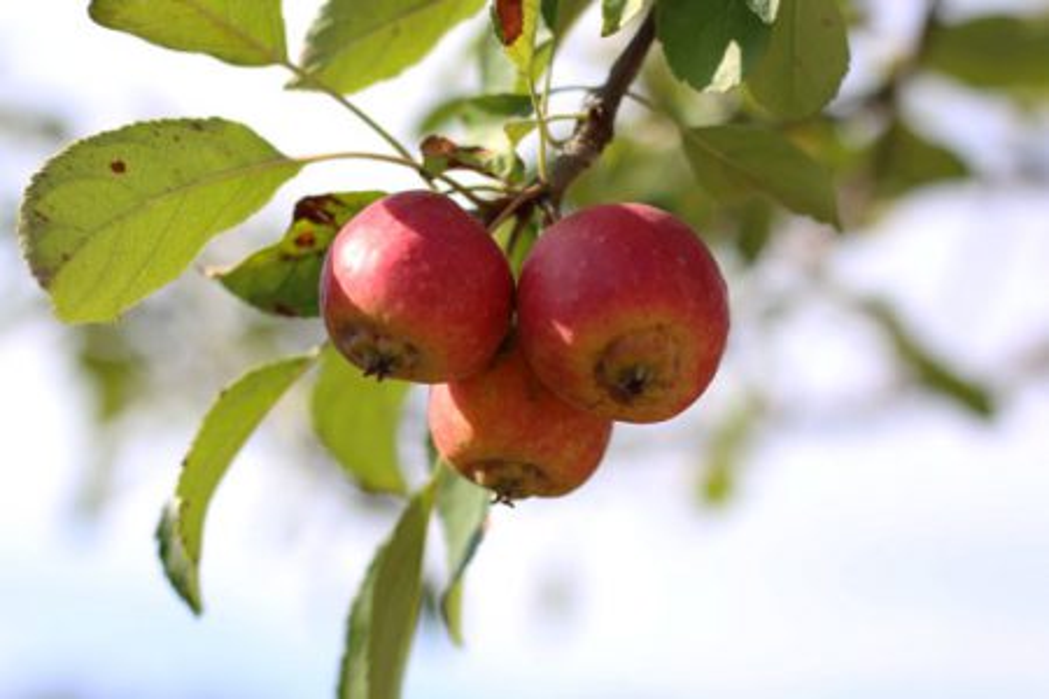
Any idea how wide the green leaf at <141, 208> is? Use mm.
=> 35 mm.
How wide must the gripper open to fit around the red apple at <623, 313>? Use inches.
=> 1.8 in.
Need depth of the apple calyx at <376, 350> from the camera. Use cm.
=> 53.1 cm.
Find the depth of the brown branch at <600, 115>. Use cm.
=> 58.1 cm.
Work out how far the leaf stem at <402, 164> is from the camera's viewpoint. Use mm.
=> 579 mm.
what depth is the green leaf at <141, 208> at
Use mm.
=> 561 mm.
